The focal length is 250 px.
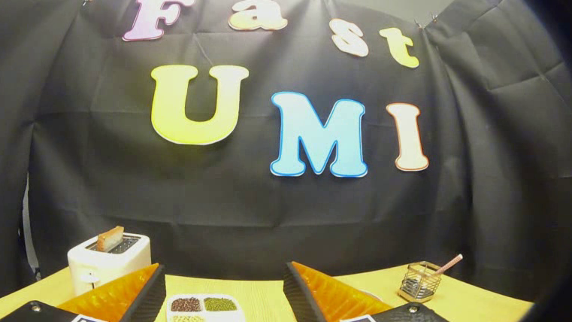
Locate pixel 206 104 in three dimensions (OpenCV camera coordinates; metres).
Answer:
(-0.235, -0.201, 0.703)

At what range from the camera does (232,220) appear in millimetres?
665

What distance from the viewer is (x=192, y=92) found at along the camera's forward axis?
0.70 metres

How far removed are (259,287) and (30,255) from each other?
0.87 meters

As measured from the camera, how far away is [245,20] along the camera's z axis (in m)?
0.82

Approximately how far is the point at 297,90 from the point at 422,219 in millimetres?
715

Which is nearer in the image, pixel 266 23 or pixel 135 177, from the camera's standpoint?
pixel 135 177

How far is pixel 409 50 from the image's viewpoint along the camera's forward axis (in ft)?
3.30

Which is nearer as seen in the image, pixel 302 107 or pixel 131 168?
pixel 131 168

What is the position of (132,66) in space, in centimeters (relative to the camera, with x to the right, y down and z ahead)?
(-49.6, -38.3, 66.2)

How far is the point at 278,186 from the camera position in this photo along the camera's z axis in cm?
70.9

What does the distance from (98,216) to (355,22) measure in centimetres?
135.5

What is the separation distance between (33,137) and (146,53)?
0.55 m

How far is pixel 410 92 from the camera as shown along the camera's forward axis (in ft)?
3.06

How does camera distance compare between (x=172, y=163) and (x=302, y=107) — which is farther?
(x=302, y=107)

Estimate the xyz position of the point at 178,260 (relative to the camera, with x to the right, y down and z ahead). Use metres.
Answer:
(-0.298, 0.335, 0.611)

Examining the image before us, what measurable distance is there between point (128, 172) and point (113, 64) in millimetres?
458

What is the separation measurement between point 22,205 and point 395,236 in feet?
4.40

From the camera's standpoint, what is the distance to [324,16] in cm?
91.7

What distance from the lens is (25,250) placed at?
0.46 metres

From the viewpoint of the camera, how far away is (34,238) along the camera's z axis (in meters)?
0.48
